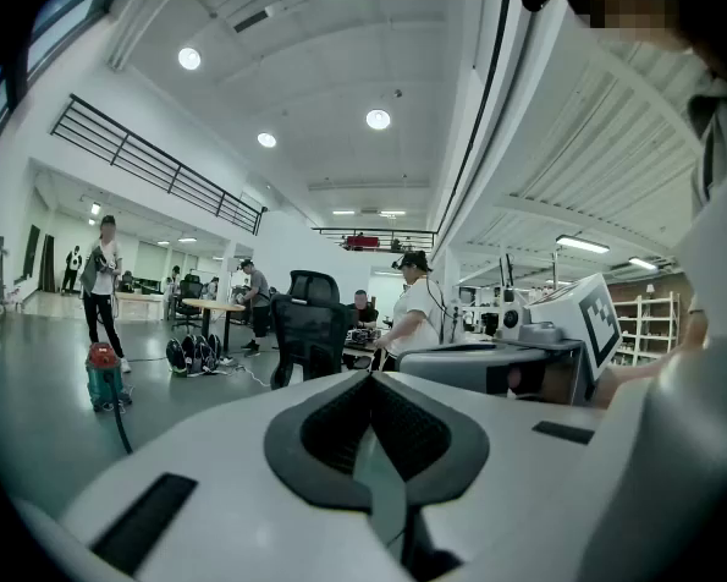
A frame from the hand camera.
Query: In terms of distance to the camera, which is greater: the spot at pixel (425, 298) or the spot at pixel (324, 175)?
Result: the spot at pixel (324, 175)
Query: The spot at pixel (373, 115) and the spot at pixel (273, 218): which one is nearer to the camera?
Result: the spot at pixel (373, 115)
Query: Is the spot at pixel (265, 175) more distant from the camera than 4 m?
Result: yes
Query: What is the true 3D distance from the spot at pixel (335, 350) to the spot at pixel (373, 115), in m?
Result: 4.84 m
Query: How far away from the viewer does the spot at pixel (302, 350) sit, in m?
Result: 1.06 m
